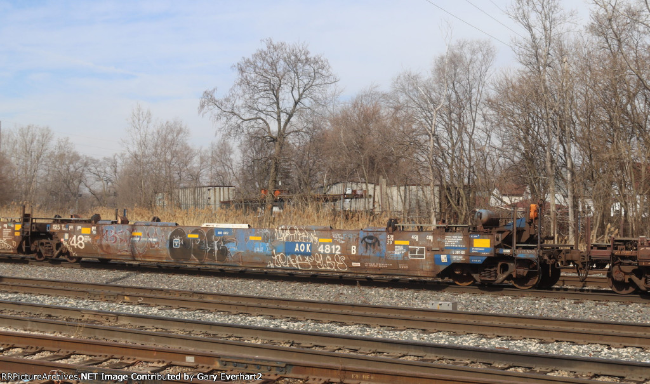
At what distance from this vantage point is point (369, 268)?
14.3 metres

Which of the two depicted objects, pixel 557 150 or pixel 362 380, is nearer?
pixel 362 380

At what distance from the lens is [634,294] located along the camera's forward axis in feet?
39.3

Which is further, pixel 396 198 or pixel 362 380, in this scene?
pixel 396 198

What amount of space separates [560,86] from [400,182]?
16.0m

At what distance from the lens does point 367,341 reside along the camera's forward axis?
7.35 metres

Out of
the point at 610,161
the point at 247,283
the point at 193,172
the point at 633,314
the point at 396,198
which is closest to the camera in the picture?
the point at 633,314

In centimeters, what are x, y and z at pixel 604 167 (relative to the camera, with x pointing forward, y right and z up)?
(2367, 1329, 115)

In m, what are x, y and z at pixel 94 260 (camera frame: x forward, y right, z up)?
(20.88, -9.67, -2.87)

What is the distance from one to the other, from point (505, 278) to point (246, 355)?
8041 millimetres

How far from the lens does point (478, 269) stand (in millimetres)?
13094

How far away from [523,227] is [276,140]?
974 inches

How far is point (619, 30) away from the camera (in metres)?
23.6

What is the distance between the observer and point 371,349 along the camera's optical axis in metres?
7.30

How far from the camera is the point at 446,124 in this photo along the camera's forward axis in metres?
33.7

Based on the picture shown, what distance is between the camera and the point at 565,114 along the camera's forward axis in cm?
2497

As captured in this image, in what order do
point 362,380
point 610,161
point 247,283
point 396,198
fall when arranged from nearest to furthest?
point 362,380, point 247,283, point 610,161, point 396,198

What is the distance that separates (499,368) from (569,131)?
839 inches

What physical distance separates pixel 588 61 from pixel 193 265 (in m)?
21.9

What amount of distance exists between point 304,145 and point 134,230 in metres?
22.5

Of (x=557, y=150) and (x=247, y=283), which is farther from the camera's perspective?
(x=557, y=150)

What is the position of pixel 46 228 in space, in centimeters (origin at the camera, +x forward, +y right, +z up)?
(1877, -1049, -139)

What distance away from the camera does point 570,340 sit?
7883mm
